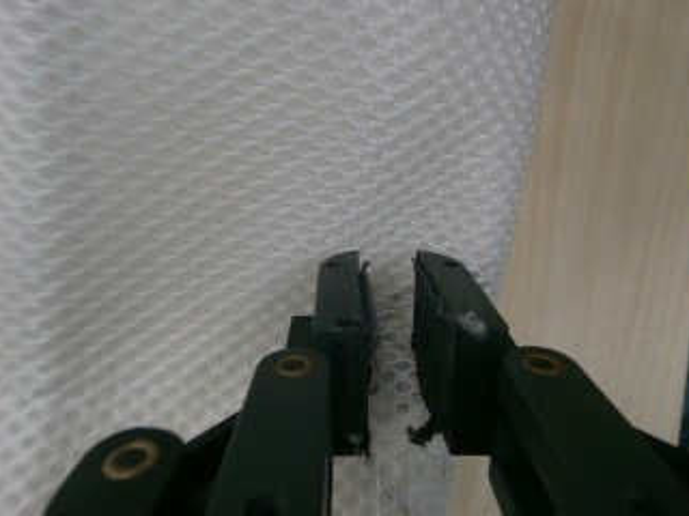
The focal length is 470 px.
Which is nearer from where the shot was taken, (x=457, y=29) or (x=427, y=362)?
(x=427, y=362)

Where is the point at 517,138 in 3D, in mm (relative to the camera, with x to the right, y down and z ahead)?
(52, -36, 139)

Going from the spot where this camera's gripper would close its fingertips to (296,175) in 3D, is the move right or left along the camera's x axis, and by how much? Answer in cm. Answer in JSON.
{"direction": "left", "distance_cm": 2.5}

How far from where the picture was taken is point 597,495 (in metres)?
0.043

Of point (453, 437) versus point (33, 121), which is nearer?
point (453, 437)

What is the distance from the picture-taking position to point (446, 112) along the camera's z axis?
0.450 ft

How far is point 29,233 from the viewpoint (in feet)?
0.393

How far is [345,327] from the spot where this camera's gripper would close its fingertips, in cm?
4.1

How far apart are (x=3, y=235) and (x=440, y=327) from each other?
4.42 inches

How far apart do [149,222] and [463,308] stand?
8.8 centimetres

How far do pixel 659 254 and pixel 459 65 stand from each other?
0.081 meters

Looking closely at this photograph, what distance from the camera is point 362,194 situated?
13.3 cm

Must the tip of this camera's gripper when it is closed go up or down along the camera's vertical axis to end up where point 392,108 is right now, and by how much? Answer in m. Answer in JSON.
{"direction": "up", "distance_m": 0.051}

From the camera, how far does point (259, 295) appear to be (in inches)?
4.71

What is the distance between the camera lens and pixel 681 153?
0.143 meters

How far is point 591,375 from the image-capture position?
122mm

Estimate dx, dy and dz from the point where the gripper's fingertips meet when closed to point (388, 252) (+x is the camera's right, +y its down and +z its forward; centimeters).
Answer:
(0.0, -0.9, 0.7)

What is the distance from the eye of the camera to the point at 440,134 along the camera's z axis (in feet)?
0.446

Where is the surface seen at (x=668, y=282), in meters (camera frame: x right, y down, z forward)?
(0.093, 0.007, 0.132)

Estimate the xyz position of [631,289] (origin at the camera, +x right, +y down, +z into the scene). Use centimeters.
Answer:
(8.1, 0.9, 13.0)

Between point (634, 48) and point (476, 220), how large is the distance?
0.086 m

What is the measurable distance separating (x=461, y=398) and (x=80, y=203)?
0.107m

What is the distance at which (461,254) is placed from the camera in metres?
0.128

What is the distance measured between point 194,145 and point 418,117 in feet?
0.210
